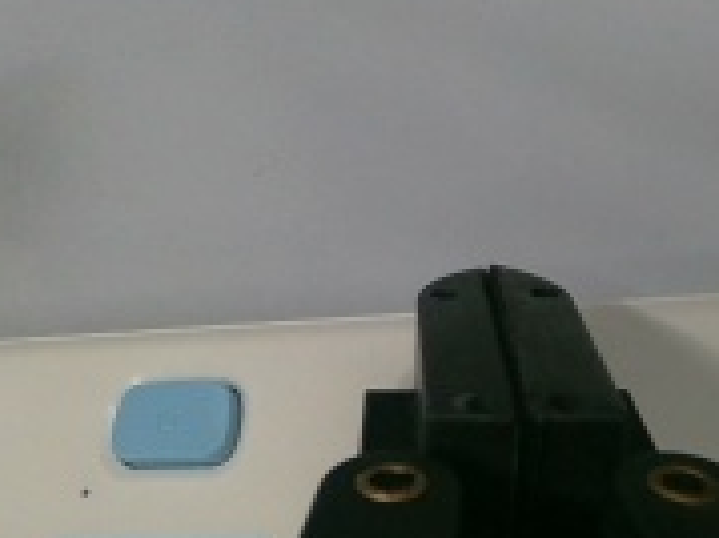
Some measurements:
estimated 3D distance, the spot at x=427, y=471 to the spot at x=122, y=291: 4.5 inches
estimated depth of the spot at x=18, y=138: 7.9 inches
the spot at x=644, y=359 camera depth: 4.3 inches
the spot at x=122, y=291 depth estimate: 6.8 inches
